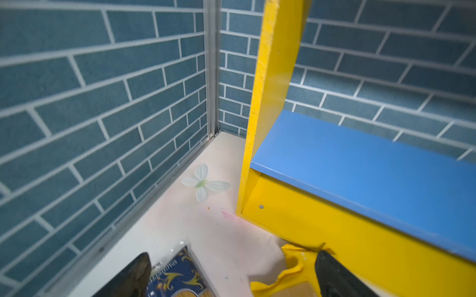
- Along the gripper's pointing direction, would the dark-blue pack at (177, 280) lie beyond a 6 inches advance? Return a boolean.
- False
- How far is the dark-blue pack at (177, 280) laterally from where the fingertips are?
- I'd say 3.0 inches left.
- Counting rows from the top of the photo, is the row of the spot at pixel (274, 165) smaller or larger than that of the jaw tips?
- The row number is smaller for the spot at pixel (274, 165).
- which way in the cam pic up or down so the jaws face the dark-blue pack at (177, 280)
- In the picture, down.
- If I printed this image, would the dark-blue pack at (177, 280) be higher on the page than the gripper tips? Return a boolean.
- False.
